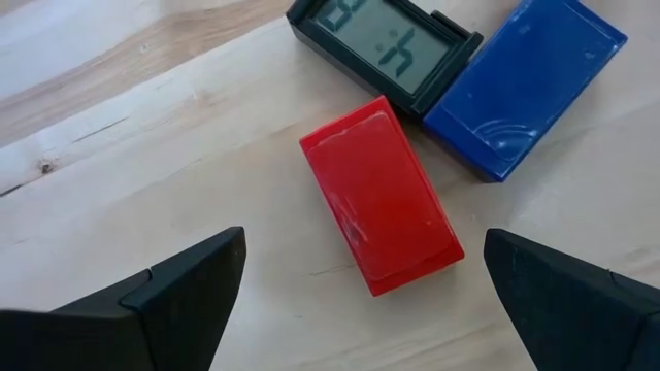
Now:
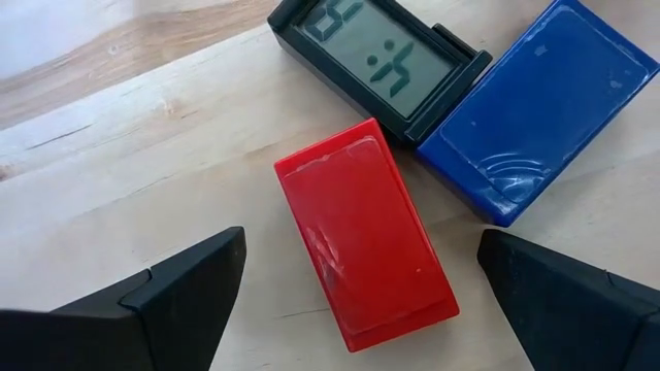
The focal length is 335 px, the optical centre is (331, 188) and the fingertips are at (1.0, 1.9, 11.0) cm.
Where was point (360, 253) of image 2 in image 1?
[377, 211]
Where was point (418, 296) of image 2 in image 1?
[428, 244]
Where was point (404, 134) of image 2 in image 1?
[411, 108]
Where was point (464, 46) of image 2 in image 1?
[459, 29]
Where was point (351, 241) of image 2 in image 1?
[369, 202]
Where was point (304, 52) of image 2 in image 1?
[319, 40]
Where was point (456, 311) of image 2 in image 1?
[461, 255]
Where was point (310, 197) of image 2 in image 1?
[332, 166]
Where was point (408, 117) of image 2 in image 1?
[413, 94]
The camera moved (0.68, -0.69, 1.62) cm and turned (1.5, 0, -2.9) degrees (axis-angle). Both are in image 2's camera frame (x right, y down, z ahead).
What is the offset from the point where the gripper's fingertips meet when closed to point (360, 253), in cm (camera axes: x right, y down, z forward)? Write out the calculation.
Same point in image 1: (377, 211)
Lens distortion: small
Without the rotation = (377, 211) rotated by (-1.5, 0, 2.9) degrees = (376, 222)
Disparity in y = 222 - 253 = -31 px
Pixels from centre = 222 - 188 = 34 px
Depth = (focal length * move down - pixels from centre * move ahead) / disparity = (335 * (-0.69) - 34 * 1.62) / (-31) = (-231.15 - 55.08) / (-31) = -286.23 / (-31) = 9.2 cm
Right of the camera = (x - centre x) * depth / focal length = (360 - 331) * 9.2 / 335 = 0.8 cm
Down from the camera = (y - centre y) * depth / focal length = (253 - 188) * 9.2 / 335 = 1.8 cm
Offset = (right, down, depth) - fingertips = (0.8, 1.8, 9.2) - (1.0, 1.9, 11.0) = (-0.2, -0.1, -1.8) cm
If I closed now, would that point be between the fingertips? yes
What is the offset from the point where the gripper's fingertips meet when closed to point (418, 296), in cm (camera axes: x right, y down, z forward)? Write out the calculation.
Same point in image 1: (428, 244)
Lens distortion: small
Without the rotation = (428, 244) rotated by (-1.5, 0, 2.9) degrees = (425, 258)
Disparity in y = 258 - 296 = -38 px
Pixels from centre = 258 - 188 = 70 px
Depth = (focal length * move down - pixels from centre * move ahead) / disparity = (335 * (-0.69) - 70 * 1.62) / (-38) = (-231.15 - 113.4) / (-38) = -344.55 / (-38) = 9.1 cm
Right of the camera = (x - centre x) * depth / focal length = (418 - 331) * 9.1 / 335 = 2.4 cm
Down from the camera = (y - centre y) * depth / focal length = (296 - 188) * 9.1 / 335 = 2.9 cm
Offset = (right, down, depth) - fingertips = (2.4, 2.9, 9.1) - (1.0, 1.9, 11.0) = (1.4, 1.0, -1.9) cm
If I closed now, would that point be between the fingertips? yes
